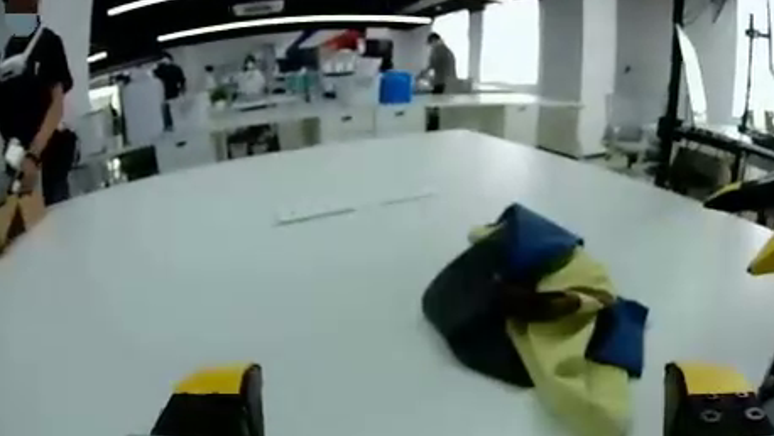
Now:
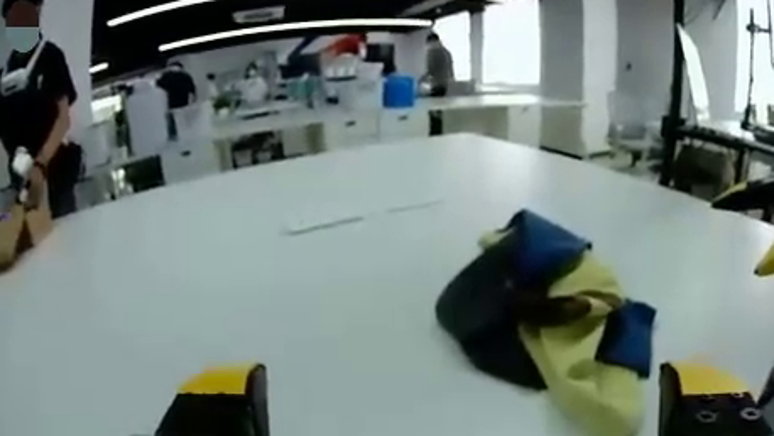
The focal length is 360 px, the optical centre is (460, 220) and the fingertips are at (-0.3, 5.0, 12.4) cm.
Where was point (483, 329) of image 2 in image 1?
[469, 323]
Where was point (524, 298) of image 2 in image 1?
[512, 292]
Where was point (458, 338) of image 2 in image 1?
[444, 333]
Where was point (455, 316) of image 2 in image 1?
[441, 310]
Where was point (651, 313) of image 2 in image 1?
[643, 311]
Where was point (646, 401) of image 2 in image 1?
[636, 401]
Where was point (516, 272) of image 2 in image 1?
[505, 266]
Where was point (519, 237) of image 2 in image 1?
[510, 231]
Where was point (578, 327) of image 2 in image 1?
[567, 323]
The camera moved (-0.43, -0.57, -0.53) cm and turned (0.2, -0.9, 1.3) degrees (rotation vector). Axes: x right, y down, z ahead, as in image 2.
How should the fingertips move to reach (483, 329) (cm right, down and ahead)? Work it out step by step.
Same point in image 1: (469, 323)
Lens distortion: small
Corrected for the turn = (469, 323) rotated by (-0.2, 0.9, -1.3) degrees = (477, 324)
Disparity in x = 477 - 483 = -6 px, too small to triangulate
Depth ~ 28.9 cm
Right of the camera ~ 1.8 cm
Down from the camera ~ 9.1 cm
Offset = (right, down, depth) - fingertips = (1.8, 9.1, 28.9) - (-0.3, 5.0, 12.4) = (2.1, 4.1, 16.5) cm
Between the fingers? no
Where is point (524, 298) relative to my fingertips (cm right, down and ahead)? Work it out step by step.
Same point in image 1: (512, 292)
Lens distortion: small
Corrected for the turn = (512, 292) rotated by (-0.2, 0.9, -1.3) degrees = (519, 292)
Disparity in y = 292 - 298 = -6 px, too small to triangulate
Depth ~ 29.3 cm
Right of the camera ~ 5.3 cm
Down from the camera ~ 6.5 cm
Offset = (right, down, depth) - fingertips = (5.3, 6.5, 29.3) - (-0.3, 5.0, 12.4) = (5.6, 1.5, 16.9) cm
Between the fingers? no
